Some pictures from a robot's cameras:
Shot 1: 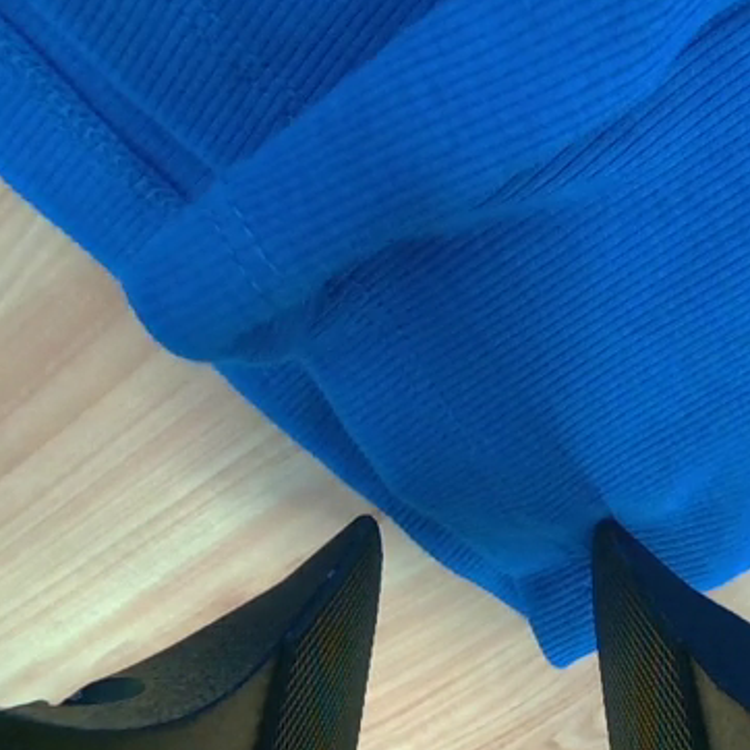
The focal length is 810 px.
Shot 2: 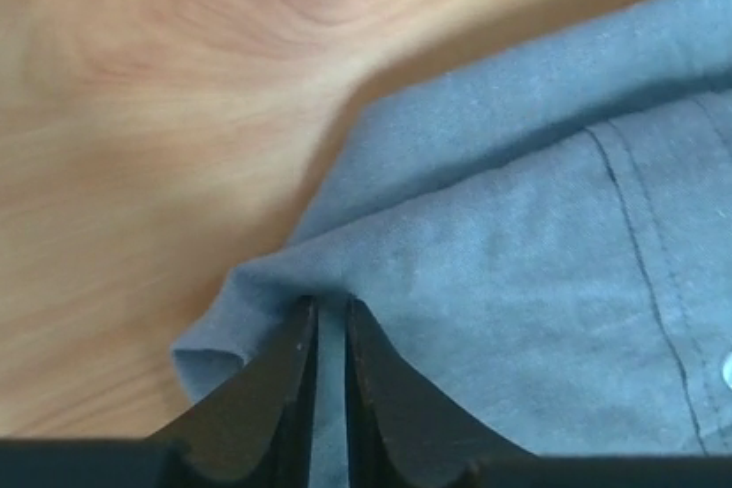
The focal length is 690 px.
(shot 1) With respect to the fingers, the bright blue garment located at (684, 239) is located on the right.
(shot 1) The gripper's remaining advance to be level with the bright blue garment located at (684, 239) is 1.6 cm.
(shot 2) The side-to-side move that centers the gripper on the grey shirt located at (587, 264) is 5.5 cm right.
